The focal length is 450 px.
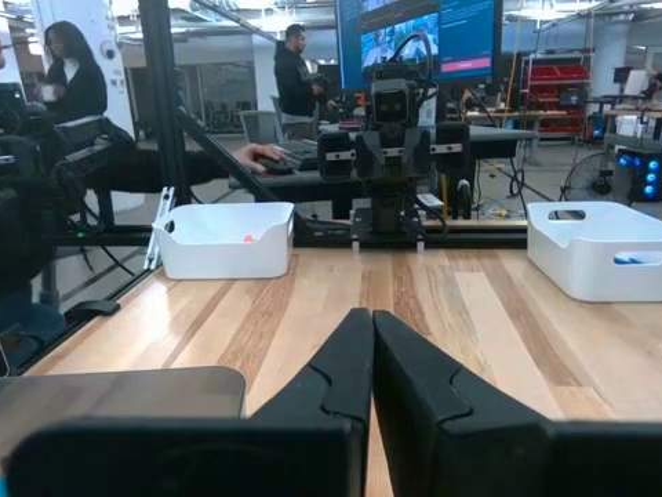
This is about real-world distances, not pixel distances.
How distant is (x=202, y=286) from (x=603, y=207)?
60.6cm

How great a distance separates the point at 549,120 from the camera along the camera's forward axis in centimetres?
469.7

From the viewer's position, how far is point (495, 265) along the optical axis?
26.49 inches

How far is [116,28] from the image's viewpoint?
136.69 inches

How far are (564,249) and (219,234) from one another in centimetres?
50.2

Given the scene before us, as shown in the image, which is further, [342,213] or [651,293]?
[342,213]

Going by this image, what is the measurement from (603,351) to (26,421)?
1.617 ft

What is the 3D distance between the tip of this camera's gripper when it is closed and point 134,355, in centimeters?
42.2

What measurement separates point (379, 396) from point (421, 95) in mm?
580

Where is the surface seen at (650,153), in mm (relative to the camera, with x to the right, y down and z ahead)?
(2744, -812, 3858)

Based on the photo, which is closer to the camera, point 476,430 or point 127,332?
point 476,430

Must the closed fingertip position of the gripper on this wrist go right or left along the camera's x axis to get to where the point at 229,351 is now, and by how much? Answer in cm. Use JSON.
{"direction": "left", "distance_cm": 11.5}

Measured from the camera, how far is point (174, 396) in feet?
0.96

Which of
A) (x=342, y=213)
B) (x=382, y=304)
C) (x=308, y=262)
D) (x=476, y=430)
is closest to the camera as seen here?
(x=476, y=430)

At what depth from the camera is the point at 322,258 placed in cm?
71.9

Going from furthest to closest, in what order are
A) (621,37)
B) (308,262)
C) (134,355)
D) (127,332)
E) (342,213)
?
(621,37), (342,213), (308,262), (127,332), (134,355)

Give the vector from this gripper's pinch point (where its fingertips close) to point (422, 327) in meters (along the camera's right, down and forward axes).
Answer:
(0.092, 0.069, 0.392)

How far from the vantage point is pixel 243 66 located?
14.608 feet

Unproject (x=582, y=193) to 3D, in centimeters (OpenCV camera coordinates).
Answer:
(218.7, -47.3, 390.8)

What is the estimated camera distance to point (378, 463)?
0.32 m

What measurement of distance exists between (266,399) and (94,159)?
23.84 inches

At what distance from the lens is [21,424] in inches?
11.35

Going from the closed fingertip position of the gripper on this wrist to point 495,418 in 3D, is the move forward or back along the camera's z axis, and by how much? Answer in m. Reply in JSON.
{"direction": "back", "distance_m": 0.051}

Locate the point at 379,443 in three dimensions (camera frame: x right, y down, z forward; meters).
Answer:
(0.037, 0.146, 0.337)

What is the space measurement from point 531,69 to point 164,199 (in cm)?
473.8

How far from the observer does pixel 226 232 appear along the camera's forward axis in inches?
28.77
